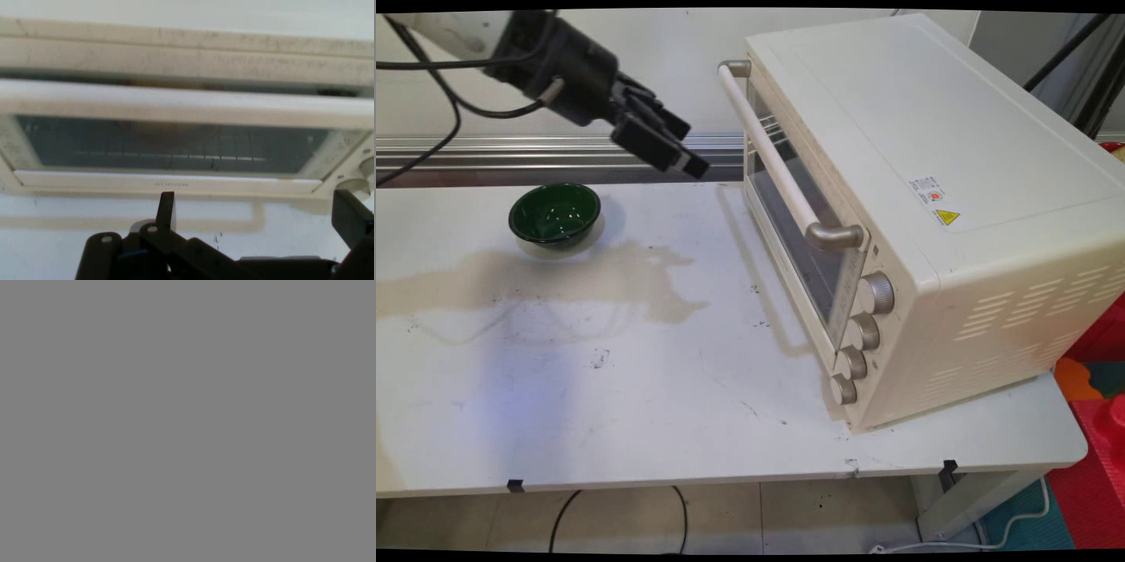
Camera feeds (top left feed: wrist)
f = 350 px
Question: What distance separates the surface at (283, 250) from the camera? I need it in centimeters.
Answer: 50.0 cm.

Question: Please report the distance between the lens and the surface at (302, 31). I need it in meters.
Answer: 0.261 m.

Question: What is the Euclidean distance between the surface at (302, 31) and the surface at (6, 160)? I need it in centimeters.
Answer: 34.9 cm.

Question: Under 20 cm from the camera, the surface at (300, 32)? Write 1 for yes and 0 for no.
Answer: 0

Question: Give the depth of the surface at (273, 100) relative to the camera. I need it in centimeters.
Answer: 25.6 cm.

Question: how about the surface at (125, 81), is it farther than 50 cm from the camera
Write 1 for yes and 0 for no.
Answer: 0

